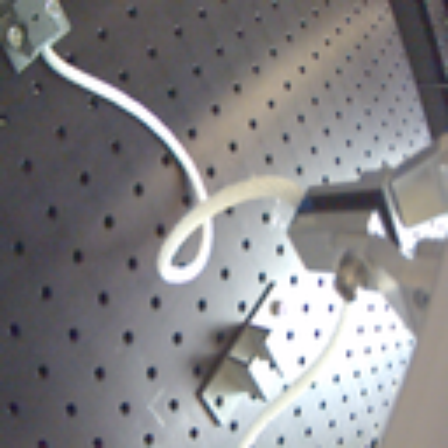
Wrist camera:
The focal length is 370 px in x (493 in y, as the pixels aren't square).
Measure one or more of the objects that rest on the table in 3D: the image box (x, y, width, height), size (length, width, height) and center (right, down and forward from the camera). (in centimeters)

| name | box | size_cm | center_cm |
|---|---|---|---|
| metal bracket | [200, 284, 101, 140] | [9.4, 6.6, 2.9] | [2.8, 7.3, 26.2] |

